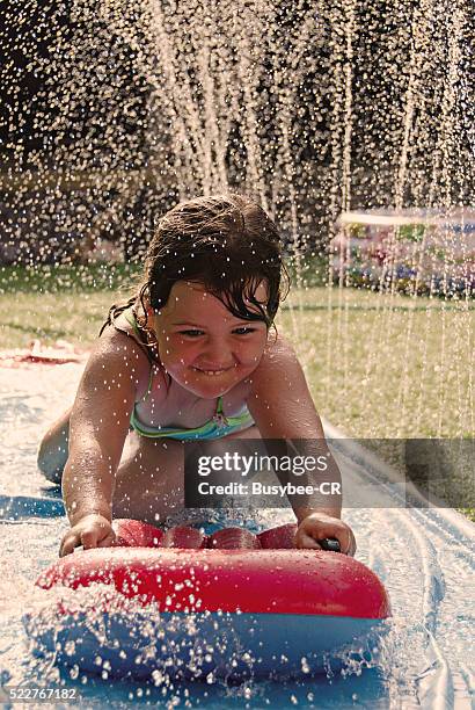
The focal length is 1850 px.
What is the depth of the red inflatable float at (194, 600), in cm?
195.4
